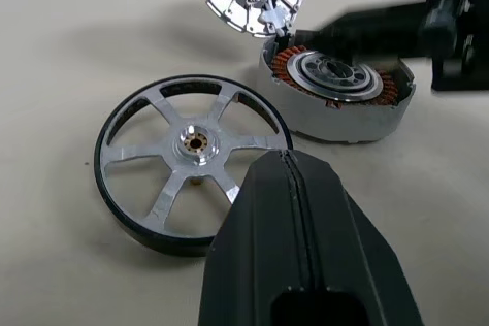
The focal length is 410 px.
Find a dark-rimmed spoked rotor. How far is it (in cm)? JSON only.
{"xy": [194, 148], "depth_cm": 18.0}
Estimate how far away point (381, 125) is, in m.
0.228
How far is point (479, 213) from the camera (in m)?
0.205
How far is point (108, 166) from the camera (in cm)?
17.3
